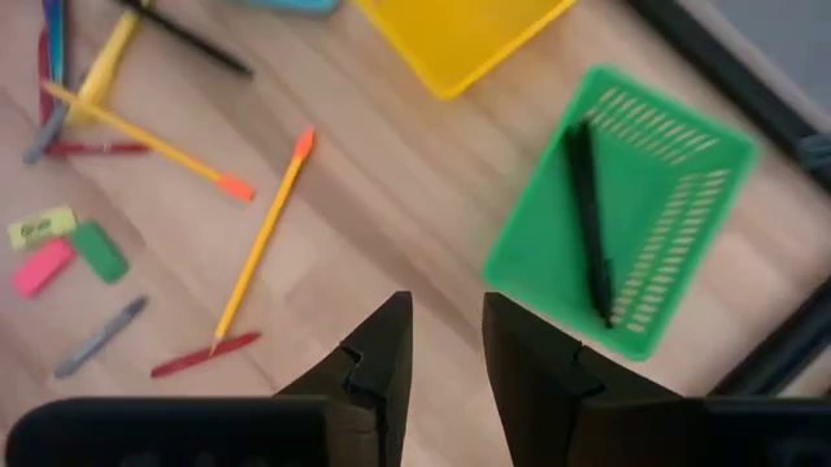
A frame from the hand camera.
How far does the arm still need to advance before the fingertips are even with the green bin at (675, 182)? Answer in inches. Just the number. 8.0
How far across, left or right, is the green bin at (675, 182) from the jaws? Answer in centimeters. 18.1 right
